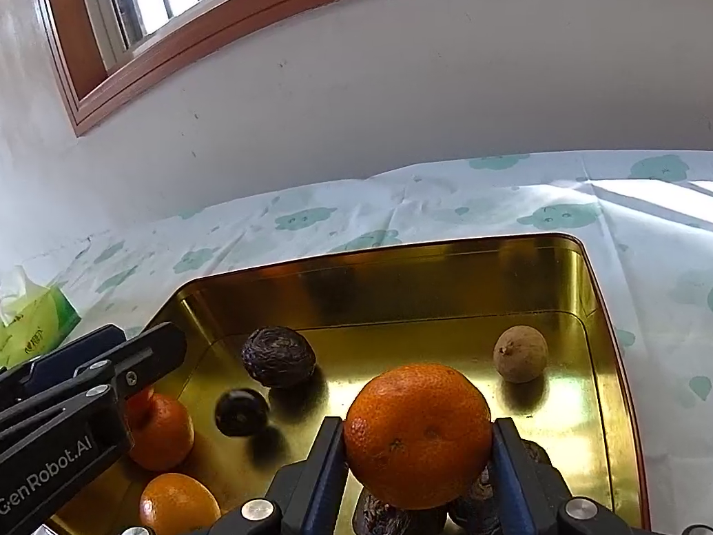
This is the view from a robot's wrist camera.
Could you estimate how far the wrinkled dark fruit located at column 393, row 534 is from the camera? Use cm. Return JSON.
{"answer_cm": 12.2}
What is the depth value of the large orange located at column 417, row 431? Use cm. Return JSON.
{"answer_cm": 10.2}
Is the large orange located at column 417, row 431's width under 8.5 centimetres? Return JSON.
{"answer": true}
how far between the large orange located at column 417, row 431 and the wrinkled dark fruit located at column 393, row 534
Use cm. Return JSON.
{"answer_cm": 4.6}
